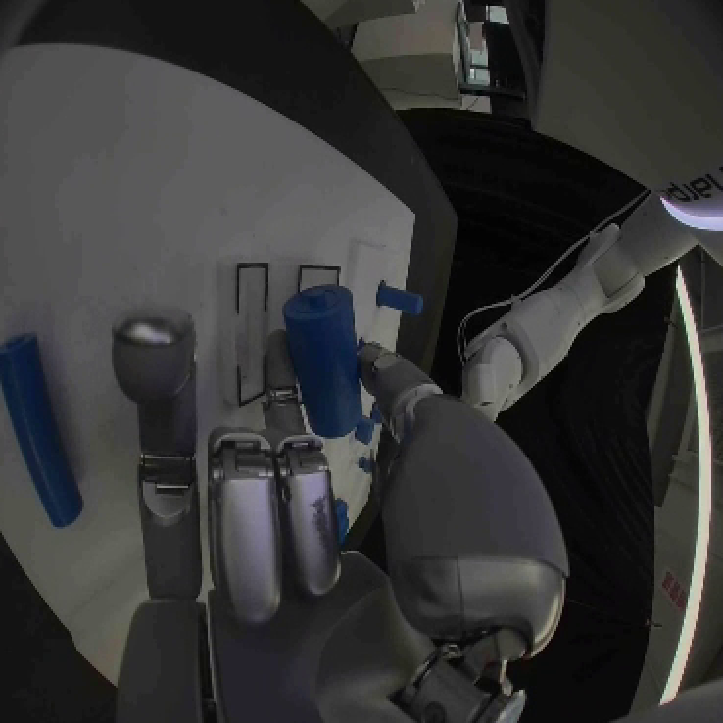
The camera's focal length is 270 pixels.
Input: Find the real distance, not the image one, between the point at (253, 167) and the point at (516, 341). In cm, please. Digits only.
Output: 41.6
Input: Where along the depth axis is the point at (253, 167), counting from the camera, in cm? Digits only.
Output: 10.9
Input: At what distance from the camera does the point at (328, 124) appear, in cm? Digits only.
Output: 14.7
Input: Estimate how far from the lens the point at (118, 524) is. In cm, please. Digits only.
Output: 7.4
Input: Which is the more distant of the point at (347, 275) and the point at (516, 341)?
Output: point at (516, 341)
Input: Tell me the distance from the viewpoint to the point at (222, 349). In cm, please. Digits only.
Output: 11.5
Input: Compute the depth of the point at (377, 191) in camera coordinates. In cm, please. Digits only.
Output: 22.1
